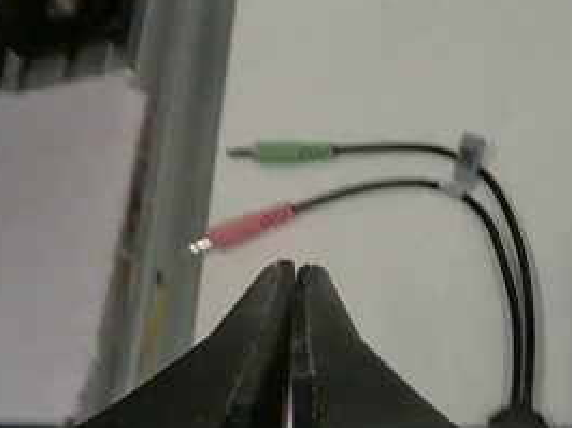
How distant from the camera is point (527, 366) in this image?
0.255m

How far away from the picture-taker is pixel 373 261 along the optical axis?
11.68 inches

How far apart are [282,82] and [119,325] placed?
4.69 inches

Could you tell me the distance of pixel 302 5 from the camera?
0.367 meters

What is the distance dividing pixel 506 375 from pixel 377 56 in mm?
140

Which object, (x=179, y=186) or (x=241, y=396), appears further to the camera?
(x=179, y=186)

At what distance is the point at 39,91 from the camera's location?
42.2cm

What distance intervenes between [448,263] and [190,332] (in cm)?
10.1

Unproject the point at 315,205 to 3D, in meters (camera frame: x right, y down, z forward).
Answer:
(0.011, -0.003, 0.318)

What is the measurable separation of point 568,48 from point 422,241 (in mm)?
88

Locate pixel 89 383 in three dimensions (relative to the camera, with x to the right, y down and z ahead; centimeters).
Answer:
(-7.5, 6.5, 32.9)

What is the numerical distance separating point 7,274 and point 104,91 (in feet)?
0.312

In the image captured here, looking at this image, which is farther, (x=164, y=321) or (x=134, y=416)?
(x=164, y=321)

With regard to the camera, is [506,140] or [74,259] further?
[74,259]

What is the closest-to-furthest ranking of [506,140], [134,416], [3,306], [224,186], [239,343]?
[134,416] → [239,343] → [506,140] → [224,186] → [3,306]

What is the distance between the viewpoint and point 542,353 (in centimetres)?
25.6

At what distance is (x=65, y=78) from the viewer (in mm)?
419

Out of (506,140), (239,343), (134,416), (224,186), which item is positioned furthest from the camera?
(224,186)

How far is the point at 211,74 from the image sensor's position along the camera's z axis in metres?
0.375

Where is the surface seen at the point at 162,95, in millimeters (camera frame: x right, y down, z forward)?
(-56, -54, 388)

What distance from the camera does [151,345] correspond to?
328 mm

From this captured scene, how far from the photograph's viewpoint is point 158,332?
0.329 meters

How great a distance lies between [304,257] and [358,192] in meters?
0.031
